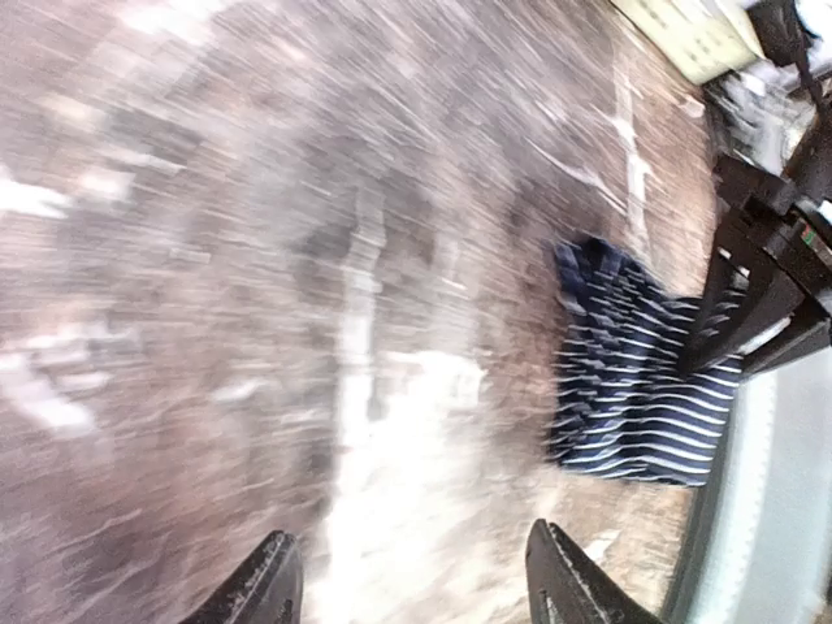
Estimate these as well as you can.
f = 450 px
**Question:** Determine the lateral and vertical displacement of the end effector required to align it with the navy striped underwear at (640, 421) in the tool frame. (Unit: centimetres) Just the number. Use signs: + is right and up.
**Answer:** [10.2, -2.8]

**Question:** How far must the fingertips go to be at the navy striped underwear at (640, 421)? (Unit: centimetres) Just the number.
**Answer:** 13.2

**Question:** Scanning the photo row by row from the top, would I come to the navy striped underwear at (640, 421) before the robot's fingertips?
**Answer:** yes

